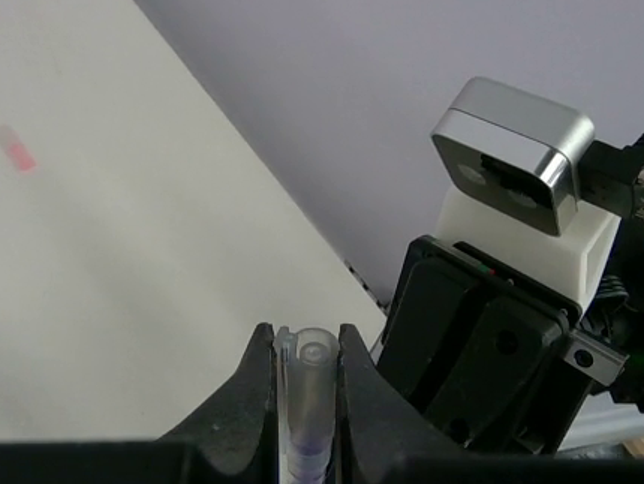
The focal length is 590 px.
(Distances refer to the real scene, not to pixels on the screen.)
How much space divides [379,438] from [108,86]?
1.969 feet

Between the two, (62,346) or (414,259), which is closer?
(414,259)

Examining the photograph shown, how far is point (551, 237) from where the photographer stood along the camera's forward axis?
18.6 cm

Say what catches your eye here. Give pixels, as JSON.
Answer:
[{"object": "clear pale pen cap", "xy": [310, 375]}]

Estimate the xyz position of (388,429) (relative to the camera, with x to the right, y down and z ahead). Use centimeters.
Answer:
(1.0, 2.7, 8.3)

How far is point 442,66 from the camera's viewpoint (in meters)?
0.675

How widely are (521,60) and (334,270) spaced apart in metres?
0.317

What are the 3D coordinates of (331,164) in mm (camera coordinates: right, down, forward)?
(12, -101, 772)

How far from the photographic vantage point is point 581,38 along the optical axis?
0.613 metres

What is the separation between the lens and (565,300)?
0.616ft

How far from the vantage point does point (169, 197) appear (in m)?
0.585

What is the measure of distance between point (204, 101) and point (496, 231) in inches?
22.58

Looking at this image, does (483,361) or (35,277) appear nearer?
(483,361)

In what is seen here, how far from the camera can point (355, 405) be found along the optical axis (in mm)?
94

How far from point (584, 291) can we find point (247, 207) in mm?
509

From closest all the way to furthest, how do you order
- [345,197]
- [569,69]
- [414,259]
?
[414,259]
[569,69]
[345,197]

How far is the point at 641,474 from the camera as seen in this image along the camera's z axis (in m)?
0.033

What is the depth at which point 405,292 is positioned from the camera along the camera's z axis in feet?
0.658
